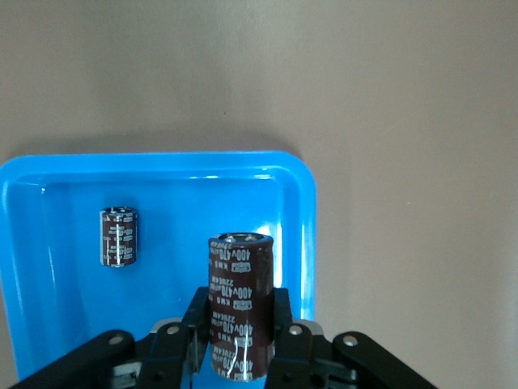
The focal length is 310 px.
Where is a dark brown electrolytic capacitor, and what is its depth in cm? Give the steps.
Location: (241, 255)
Opposite edges: (210, 307), (272, 307)
Apparent size = 272 - 210 = 62 px
Physical size ≈ 2.7 cm
Distance = focal length · physical size / apparent size = 310 · 2.7 / 62 = 13.5 cm
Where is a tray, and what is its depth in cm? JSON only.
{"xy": [63, 297], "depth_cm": 28.9}
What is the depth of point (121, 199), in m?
0.28
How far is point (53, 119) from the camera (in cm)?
26.7
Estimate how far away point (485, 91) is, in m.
0.29
